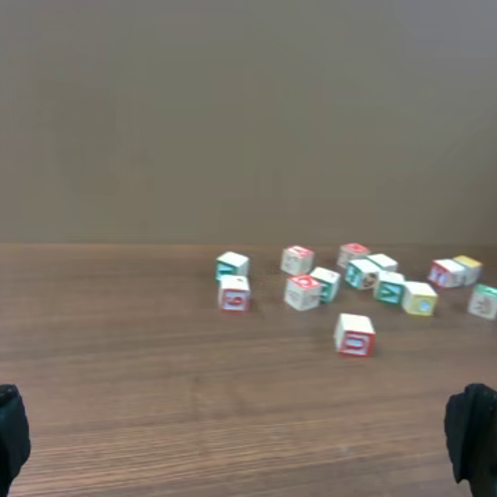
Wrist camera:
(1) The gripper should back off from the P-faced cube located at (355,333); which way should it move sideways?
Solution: Left
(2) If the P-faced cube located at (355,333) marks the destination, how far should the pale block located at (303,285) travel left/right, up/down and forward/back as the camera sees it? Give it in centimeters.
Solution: Right: 4.2 cm, down: 4.2 cm and back: 7.6 cm
